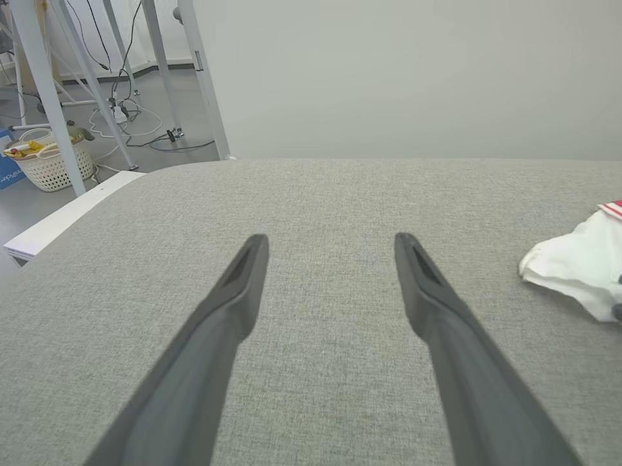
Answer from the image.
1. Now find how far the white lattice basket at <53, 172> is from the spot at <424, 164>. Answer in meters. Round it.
1.29 metres.
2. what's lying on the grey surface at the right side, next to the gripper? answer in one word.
cloth
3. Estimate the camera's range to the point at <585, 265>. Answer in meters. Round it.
0.20 metres.
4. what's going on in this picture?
a gripper's two dark fingers reach out over a grey fabric-like surface, with a piece of white cloth off to the right and a cluttered floor area in the back left.
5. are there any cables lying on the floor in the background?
yes, there are some cables on the floor.
